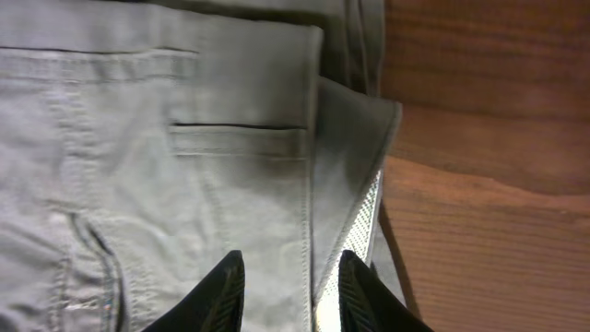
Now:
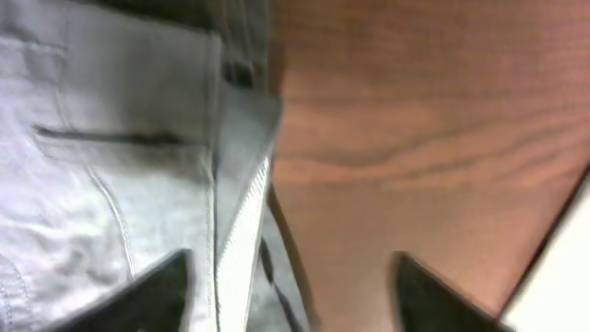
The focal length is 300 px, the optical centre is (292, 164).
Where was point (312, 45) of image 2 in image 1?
[509, 53]
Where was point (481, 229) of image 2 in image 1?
out of view
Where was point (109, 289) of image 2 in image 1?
[264, 284]
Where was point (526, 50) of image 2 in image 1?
out of view
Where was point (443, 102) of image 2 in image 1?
out of view
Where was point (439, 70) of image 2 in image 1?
out of view
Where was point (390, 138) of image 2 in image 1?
out of view
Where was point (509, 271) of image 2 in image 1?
out of view
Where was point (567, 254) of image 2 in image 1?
out of view
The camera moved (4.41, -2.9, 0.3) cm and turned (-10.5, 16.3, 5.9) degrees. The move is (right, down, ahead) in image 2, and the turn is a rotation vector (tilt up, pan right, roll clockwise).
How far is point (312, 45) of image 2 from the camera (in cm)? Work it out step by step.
Same point in image 1: (509, 53)
Lens distortion: small
With the camera's turn undone = (509, 53) rotated by (10.5, -16.3, -5.9) degrees = (397, -10)
Shift in x = 397 - 312 = 85 px
Pixels from centre = 397 - 292 = 105 px
Depth = (focal length * move right - pixels from centre * move ahead) / shift = (300 * 4.41 - 105 * 0.3) / 85 = (1323 - 31.5) / 85 = 1291.5 / 85 = 15.2 cm
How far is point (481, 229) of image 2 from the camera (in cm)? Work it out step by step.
Same point in image 1: out of view, so can't triangulate
Depth ~ 23.4 cm
